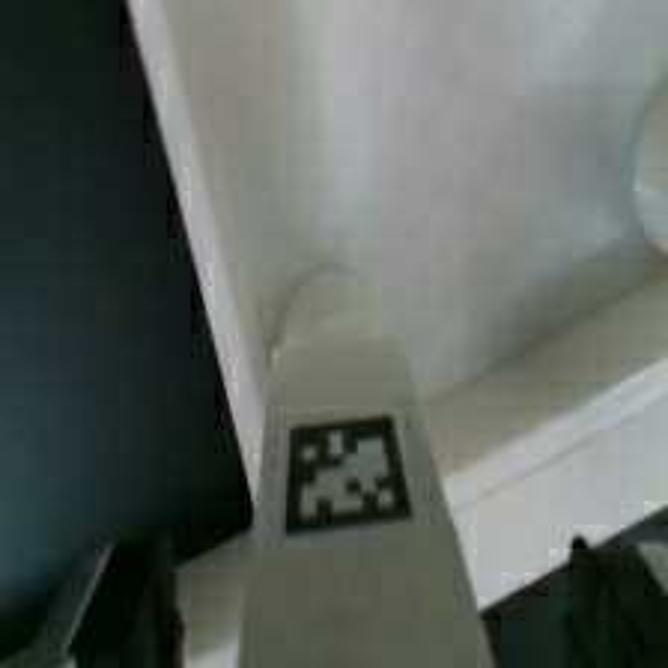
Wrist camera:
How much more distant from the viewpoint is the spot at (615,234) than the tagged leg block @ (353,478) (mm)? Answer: Close to 68 millimetres.
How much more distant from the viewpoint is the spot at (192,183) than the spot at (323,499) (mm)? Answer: Close to 31 millimetres.
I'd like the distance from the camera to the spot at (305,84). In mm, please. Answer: I'd estimate 135 millimetres.
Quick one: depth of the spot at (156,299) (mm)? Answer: It's roughly 144 millimetres from the lens.
